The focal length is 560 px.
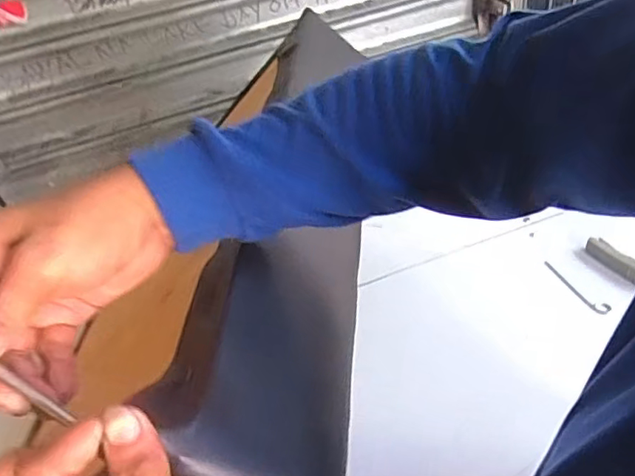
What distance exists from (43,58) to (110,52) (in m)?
0.088

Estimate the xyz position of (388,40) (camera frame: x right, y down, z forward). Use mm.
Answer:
(137, -359, 1037)

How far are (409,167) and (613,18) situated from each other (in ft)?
0.466

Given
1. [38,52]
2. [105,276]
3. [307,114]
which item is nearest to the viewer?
[105,276]

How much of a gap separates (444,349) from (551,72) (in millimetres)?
548

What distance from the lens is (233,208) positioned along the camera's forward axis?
349mm

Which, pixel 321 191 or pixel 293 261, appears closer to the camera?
pixel 321 191

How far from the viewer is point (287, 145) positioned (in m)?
0.346

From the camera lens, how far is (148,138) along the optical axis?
99.3 cm

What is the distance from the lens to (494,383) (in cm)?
72.7

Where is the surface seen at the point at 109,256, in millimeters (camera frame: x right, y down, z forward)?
(-106, 11, 314)

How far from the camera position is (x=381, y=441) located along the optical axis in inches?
26.99

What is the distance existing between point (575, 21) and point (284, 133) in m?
0.177

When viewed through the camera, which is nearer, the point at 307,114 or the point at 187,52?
the point at 307,114

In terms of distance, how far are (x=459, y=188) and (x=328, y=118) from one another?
101 mm

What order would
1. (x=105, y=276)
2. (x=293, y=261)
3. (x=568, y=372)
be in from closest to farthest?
1. (x=105, y=276)
2. (x=293, y=261)
3. (x=568, y=372)

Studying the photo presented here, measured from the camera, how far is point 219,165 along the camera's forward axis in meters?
0.340

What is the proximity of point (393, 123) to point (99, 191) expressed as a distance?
16.8 centimetres

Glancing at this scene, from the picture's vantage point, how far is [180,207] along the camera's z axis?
1.114 feet

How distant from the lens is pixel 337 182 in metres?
0.359

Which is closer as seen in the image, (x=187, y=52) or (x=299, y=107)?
(x=299, y=107)

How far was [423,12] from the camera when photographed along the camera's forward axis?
1.029 metres

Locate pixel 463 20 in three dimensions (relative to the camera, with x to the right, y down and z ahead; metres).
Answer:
(0.287, -0.416, 1.066)
